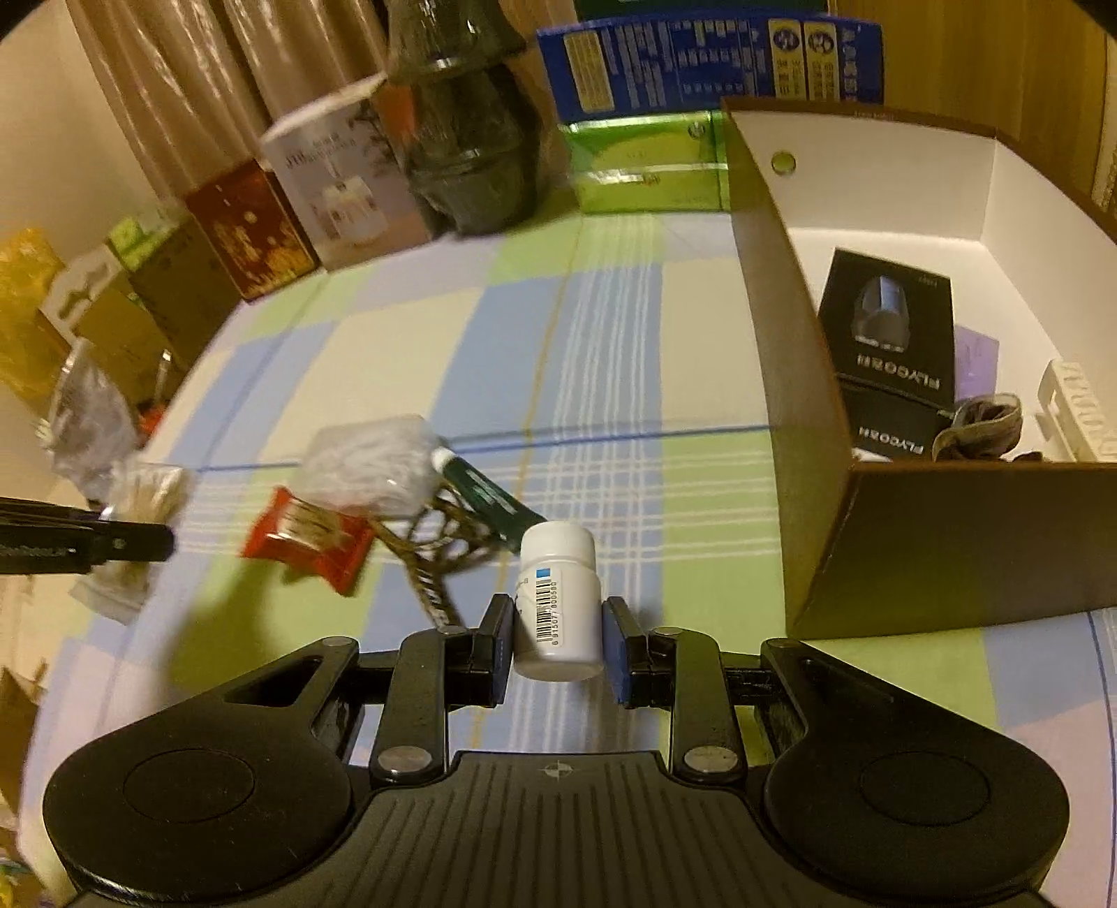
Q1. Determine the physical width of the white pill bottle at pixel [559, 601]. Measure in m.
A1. 0.023 m

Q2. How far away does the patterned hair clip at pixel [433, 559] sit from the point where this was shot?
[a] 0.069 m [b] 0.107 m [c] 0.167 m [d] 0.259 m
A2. d

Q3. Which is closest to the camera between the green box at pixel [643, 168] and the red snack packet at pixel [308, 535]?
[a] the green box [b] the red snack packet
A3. b

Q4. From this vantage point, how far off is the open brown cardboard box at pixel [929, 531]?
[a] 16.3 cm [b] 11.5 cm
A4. b

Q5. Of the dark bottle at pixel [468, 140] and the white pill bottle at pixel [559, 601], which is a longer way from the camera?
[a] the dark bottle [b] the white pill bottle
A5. a

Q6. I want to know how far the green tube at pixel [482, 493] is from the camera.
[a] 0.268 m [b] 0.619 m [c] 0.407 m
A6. a

